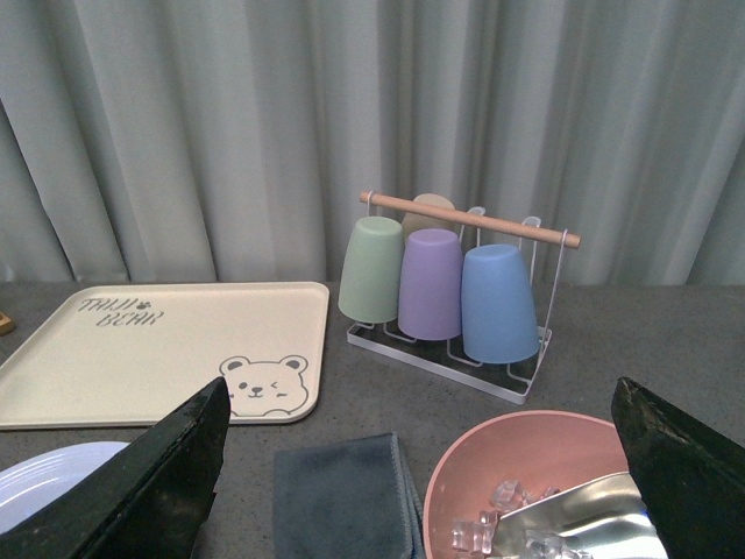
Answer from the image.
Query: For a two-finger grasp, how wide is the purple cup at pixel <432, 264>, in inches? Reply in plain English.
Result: The real-world width of the purple cup at pixel <432, 264> is close to 2.5 inches.
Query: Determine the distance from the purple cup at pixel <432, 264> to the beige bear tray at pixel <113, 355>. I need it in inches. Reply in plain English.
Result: The 3D distance between the purple cup at pixel <432, 264> and the beige bear tray at pixel <113, 355> comes to 16.5 inches.
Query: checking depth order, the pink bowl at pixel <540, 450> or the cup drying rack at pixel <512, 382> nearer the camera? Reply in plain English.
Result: Comparing the pink bowl at pixel <540, 450> with the cup drying rack at pixel <512, 382>, the nearer to the camera is the pink bowl.
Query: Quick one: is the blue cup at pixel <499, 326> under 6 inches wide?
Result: Yes
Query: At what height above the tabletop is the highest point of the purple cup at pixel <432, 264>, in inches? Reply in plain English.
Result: The top of the purple cup at pixel <432, 264> is 6.5 inches above the tabletop.
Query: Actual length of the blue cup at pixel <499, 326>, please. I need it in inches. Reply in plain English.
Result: The object referred to as the blue cup at pixel <499, 326> is roughly 4.7 inches long.
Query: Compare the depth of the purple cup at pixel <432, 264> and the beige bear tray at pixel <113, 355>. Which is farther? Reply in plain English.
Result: Of the purple cup at pixel <432, 264> and the beige bear tray at pixel <113, 355>, the one farther from the camera is the beige bear tray.
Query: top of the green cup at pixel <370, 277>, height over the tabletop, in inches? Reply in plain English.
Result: Measured up from the tabletop, the highest point of the green cup at pixel <370, 277> is at 6.5 inches.
